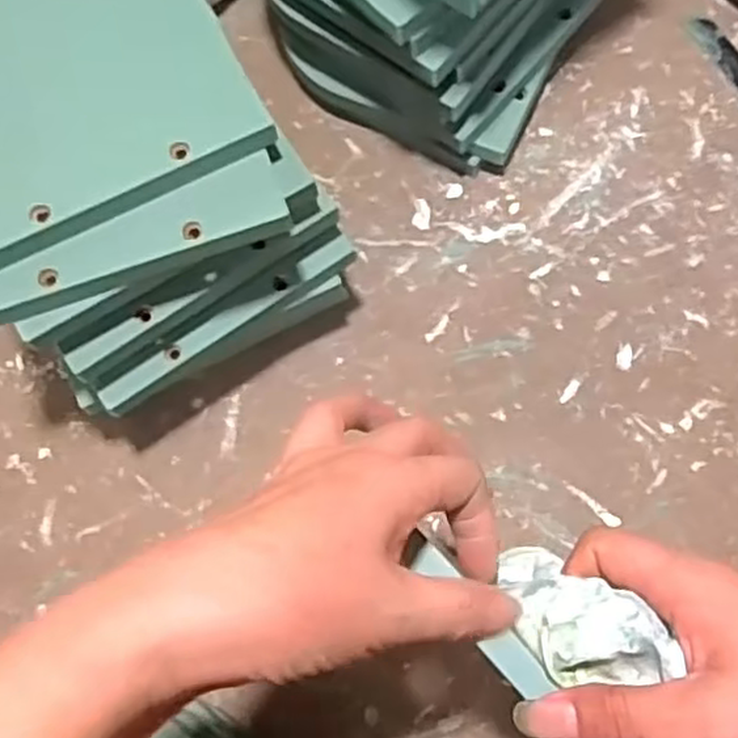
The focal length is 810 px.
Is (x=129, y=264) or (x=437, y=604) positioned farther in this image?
(x=129, y=264)

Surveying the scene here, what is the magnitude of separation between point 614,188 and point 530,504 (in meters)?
0.205

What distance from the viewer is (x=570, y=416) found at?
1.464ft

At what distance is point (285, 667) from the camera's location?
21.1 cm

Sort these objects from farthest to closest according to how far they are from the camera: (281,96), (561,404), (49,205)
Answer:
(281,96)
(561,404)
(49,205)

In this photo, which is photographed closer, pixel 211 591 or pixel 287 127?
pixel 211 591

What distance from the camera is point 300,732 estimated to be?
0.394 metres

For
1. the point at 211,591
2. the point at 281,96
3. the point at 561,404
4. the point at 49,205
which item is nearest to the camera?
the point at 211,591

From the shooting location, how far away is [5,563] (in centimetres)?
44.4

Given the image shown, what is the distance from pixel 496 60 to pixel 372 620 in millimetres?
351

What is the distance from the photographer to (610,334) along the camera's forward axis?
1.523ft

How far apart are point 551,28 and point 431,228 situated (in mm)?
136

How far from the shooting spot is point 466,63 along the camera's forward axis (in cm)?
45.2

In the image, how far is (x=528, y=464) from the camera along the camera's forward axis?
43.7cm

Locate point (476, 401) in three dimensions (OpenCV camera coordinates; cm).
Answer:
(6.1, 1.9, 45.4)

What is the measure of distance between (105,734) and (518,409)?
0.307m

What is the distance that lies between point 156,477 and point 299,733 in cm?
15.9

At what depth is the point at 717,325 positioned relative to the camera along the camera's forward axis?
0.458m

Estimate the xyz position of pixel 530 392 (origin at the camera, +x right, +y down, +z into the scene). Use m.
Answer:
(0.091, 0.014, 0.453)

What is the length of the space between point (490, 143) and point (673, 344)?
0.518 ft

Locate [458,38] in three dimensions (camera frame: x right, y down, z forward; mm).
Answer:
(47, -168, 437)

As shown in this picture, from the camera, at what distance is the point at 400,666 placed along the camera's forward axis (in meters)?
0.402

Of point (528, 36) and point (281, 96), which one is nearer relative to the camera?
point (528, 36)
